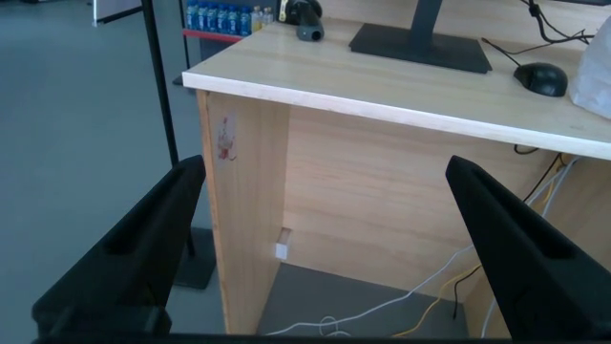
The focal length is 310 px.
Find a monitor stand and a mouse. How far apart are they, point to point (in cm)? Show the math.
Monitor stand: at (418, 46), depth ≈ 54.2 cm
Mouse: at (541, 76), depth ≈ 42.4 cm
Offset across the image ≈ 15.8 cm
Depth offset = 54.2 − 42.4 = 11.8 cm
Distance = √(offset across the image² + depth offset²) = √(15.8² + 11.8²) = 19.7 cm
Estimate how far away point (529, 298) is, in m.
0.080
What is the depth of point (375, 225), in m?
1.046
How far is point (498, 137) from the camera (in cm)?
33.3
